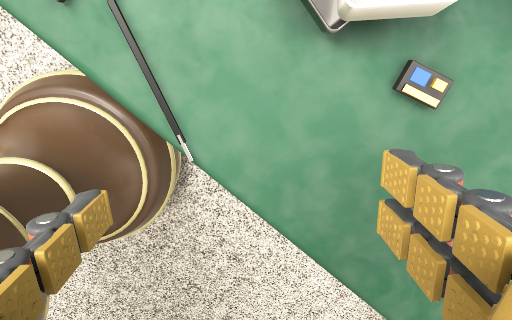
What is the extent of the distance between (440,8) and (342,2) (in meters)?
0.080

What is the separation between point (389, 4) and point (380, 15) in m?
0.031

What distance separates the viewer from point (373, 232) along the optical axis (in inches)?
16.83

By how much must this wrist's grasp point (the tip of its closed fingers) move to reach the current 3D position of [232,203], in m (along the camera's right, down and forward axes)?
(-0.079, 0.136, 1.040)

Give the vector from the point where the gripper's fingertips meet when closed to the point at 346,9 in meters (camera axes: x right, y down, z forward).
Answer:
(0.079, -0.142, 0.109)

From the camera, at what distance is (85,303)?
133.9 centimetres

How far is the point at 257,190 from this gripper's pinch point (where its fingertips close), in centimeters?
23.8

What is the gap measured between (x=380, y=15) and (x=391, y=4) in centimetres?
3.1

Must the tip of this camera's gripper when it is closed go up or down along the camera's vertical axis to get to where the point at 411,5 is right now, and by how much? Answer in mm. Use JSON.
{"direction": "up", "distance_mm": 139}

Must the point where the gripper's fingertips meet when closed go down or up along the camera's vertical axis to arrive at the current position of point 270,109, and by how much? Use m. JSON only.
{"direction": "up", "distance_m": 0.075}

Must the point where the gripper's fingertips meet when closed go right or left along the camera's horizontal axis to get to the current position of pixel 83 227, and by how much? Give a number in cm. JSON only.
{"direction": "left", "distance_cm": 6.7}

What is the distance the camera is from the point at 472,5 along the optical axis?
1.124 feet

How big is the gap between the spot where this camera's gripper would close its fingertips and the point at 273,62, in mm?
226

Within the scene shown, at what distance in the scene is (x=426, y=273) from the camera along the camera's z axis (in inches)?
5.05

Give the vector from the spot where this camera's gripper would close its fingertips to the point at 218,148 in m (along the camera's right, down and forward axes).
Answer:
(-0.038, -0.032, 0.219)

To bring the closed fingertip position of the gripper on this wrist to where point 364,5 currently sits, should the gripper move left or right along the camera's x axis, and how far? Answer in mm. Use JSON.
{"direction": "right", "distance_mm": 89}

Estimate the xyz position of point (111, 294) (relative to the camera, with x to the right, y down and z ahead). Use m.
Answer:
(-0.567, 0.528, 1.327)

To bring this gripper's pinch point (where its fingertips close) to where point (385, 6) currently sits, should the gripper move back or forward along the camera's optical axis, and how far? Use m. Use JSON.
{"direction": "forward", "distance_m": 0.095}

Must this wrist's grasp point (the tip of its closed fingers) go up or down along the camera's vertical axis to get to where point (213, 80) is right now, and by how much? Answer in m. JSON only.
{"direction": "up", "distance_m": 0.104}

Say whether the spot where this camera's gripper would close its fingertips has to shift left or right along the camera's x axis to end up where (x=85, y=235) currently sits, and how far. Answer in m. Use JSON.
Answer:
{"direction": "left", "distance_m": 0.066}
